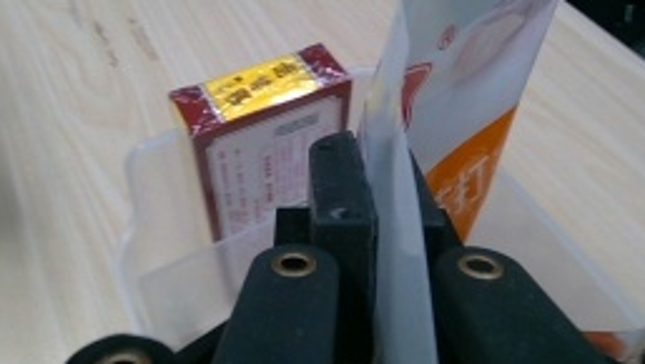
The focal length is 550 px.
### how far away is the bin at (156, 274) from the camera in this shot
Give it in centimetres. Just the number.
21.7

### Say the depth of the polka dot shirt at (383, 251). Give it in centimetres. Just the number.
not in view

